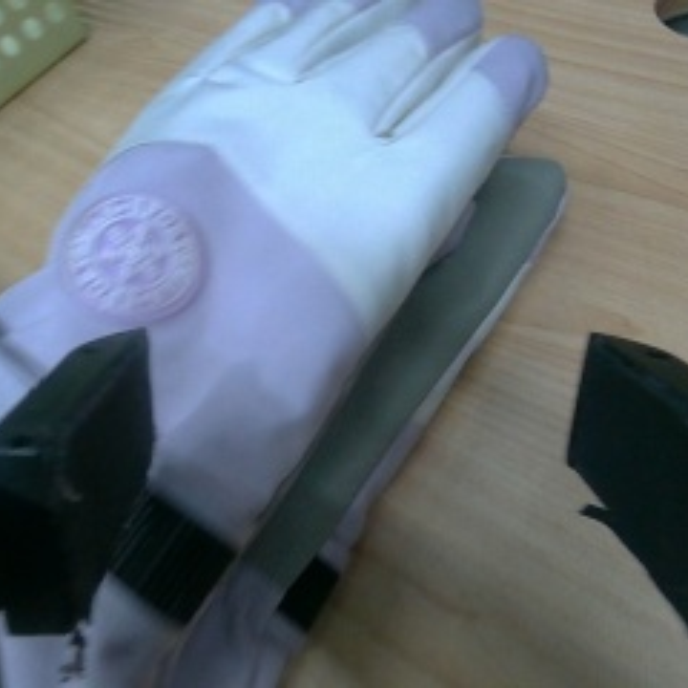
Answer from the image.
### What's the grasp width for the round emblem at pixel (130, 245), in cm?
3.0cm

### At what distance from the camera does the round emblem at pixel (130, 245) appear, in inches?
5.2in

